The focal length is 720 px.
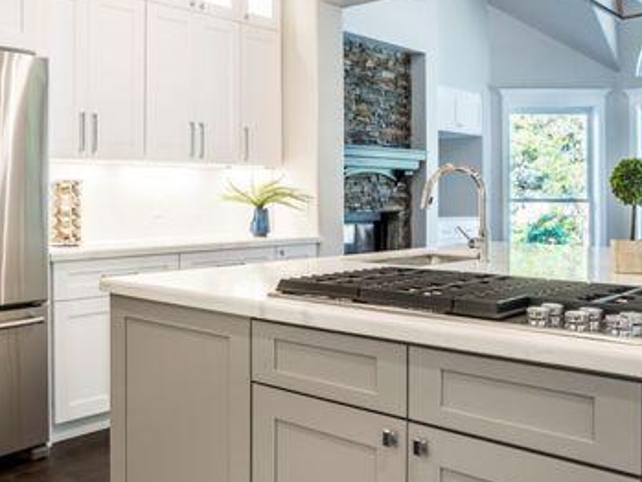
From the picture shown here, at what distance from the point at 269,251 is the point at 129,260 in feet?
3.64

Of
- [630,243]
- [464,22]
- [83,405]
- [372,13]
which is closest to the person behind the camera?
[630,243]

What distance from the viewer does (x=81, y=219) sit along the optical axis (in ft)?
13.4

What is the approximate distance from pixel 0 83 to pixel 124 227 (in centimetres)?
153

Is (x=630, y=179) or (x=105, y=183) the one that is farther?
(x=105, y=183)

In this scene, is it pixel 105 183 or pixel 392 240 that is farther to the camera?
pixel 392 240

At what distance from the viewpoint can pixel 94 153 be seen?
379 centimetres

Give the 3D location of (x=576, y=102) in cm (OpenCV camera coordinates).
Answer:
(273, -151, 807)

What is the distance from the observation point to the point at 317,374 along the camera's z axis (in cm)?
169

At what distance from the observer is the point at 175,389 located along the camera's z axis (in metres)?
1.99

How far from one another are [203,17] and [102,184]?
4.01ft

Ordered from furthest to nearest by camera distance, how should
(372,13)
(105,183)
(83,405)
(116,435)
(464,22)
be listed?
(464,22) > (372,13) > (105,183) > (83,405) > (116,435)

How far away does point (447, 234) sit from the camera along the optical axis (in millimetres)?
7734

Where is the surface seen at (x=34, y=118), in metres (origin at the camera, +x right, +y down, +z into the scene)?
(-1.28, -0.55, 3.06)

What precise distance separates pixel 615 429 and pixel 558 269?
142 centimetres

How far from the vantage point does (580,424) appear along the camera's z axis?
1.33 metres

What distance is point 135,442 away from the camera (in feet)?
6.91

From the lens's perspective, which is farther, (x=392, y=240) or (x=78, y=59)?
(x=392, y=240)

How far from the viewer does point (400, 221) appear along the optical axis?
6.59m

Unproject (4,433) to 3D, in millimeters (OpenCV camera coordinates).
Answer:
(-1365, 832, 2983)

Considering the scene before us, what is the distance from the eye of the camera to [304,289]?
181cm

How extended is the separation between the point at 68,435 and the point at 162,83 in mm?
2045

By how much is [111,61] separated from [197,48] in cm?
68
